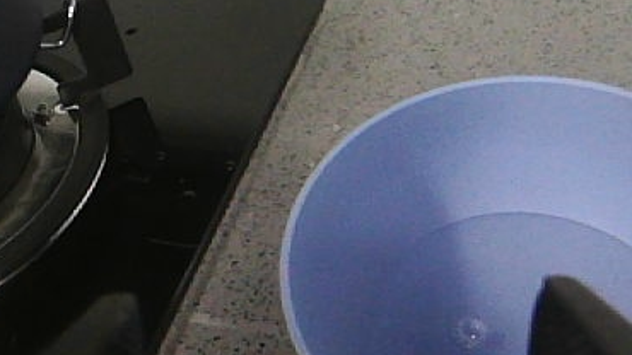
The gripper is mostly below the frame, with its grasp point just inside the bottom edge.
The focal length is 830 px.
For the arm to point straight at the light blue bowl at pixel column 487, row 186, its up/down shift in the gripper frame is 6 centimeters down.
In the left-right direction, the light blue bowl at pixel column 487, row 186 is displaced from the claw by 6 centimeters right.
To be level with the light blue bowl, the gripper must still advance 18 centimeters.
